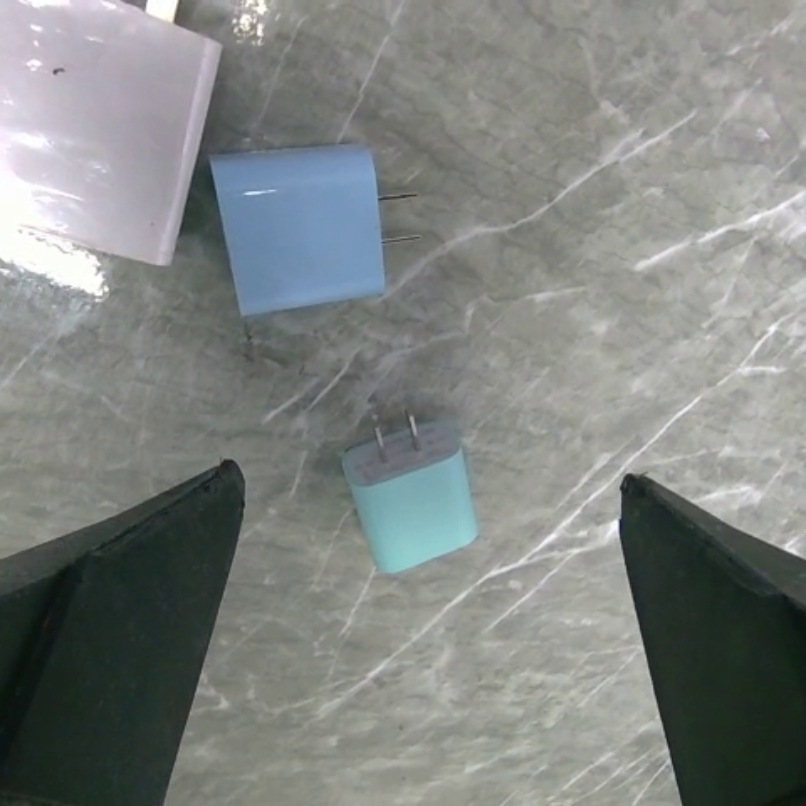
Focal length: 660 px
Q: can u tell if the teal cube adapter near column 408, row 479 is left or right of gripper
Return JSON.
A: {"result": "left"}
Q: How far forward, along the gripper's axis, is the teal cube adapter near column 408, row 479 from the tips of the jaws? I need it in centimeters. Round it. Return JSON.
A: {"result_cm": 4}
